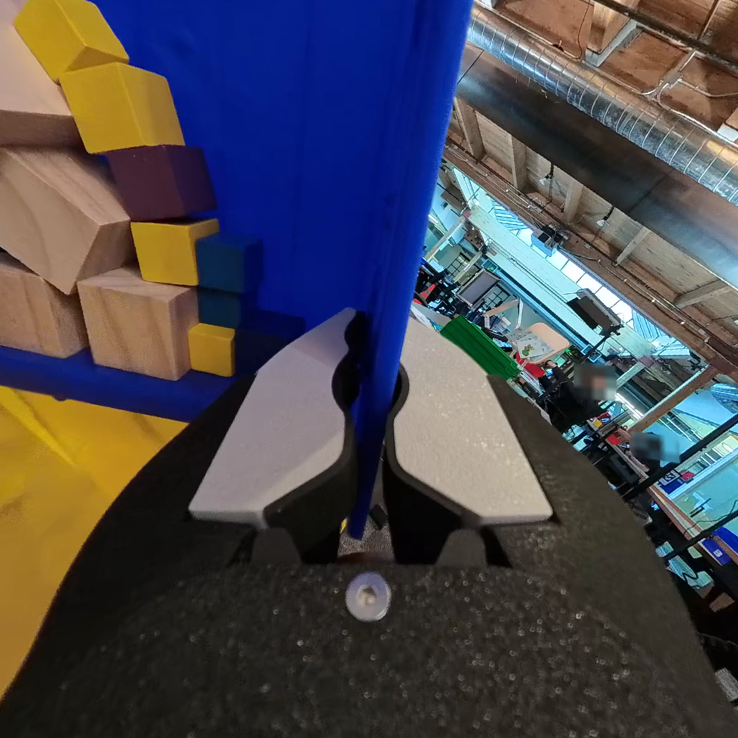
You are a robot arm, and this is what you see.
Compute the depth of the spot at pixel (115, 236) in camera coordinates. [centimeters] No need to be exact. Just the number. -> 14
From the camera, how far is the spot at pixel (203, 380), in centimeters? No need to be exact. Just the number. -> 16
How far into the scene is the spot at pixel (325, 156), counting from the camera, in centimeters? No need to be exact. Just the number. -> 14
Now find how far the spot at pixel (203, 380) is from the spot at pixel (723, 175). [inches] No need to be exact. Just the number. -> 146
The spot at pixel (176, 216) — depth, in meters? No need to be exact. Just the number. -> 0.14
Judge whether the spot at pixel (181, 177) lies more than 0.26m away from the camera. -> no
